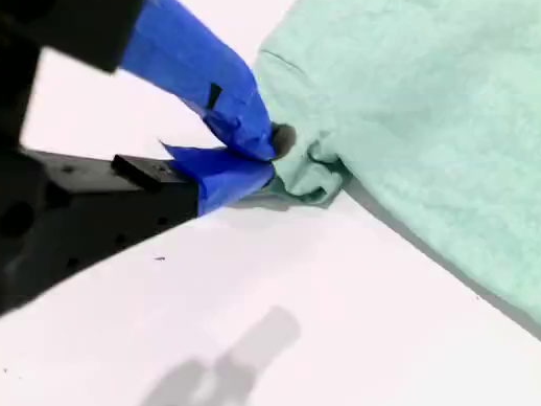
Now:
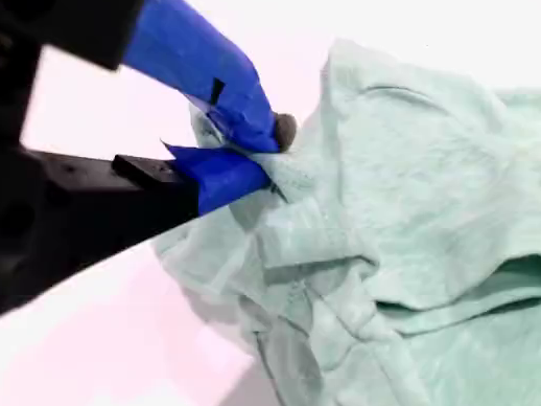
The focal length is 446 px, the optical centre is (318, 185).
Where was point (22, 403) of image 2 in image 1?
[81, 136]
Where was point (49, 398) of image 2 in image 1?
[108, 132]
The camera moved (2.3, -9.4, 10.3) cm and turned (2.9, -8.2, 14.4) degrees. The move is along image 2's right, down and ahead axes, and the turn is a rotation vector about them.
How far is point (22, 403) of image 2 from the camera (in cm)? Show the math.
In image 1: (81, 136)
Lens distortion: too large to triangulate
Estimated depth ≈ 20.9 cm
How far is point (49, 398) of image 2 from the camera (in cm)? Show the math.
In image 1: (108, 132)
Lens distortion: too large to triangulate
Estimated depth ≈ 20.0 cm
